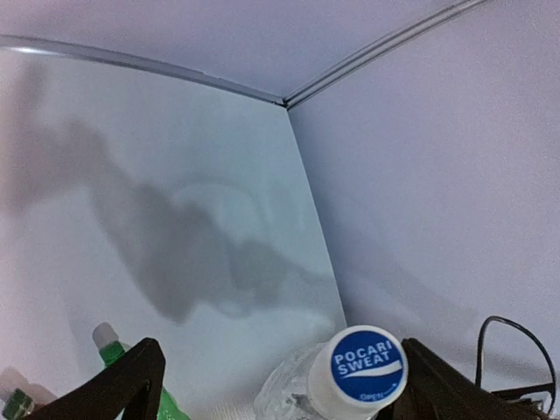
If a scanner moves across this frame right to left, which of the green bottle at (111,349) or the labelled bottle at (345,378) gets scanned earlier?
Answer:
the labelled bottle
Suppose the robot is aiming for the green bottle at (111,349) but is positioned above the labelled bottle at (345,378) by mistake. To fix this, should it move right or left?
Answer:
left
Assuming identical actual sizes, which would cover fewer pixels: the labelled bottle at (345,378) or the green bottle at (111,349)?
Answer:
the green bottle
